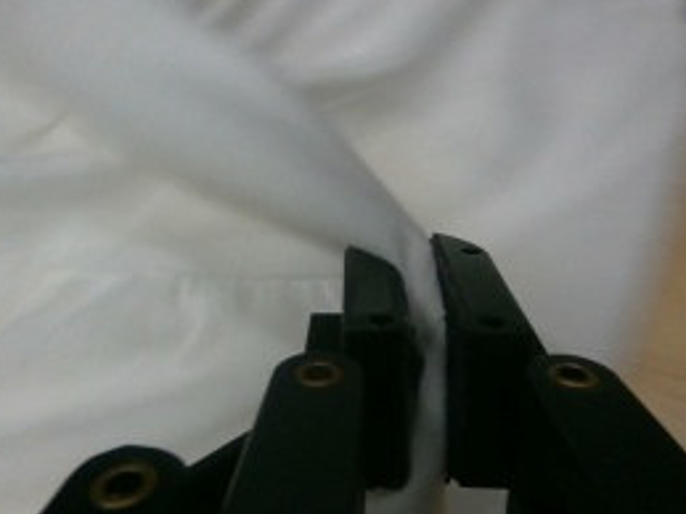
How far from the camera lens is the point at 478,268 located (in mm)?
92

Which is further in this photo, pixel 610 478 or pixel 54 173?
pixel 54 173

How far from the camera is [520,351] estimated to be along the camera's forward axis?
75 mm

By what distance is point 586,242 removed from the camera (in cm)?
16.3

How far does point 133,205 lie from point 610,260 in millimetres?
132

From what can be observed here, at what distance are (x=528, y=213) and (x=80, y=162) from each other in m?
0.128

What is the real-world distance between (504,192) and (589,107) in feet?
0.157

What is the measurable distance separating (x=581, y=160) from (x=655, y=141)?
0.029 metres

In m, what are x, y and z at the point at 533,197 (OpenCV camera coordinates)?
(0.056, -0.018, 0.169)

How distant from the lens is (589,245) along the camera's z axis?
16.3 cm

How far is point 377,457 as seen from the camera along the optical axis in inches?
3.08

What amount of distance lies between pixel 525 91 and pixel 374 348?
141mm

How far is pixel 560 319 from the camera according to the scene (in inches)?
5.90

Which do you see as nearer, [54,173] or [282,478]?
[282,478]

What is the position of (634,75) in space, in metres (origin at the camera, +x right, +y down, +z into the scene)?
(0.101, -0.063, 0.196)

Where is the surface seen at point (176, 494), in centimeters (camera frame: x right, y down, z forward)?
(-1.6, 2.3, 5.6)

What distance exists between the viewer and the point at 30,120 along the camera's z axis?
170 millimetres

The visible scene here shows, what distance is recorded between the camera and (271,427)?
0.062m

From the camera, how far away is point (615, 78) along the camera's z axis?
0.195m

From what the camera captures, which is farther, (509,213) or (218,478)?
(509,213)

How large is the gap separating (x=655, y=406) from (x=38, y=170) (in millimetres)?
177
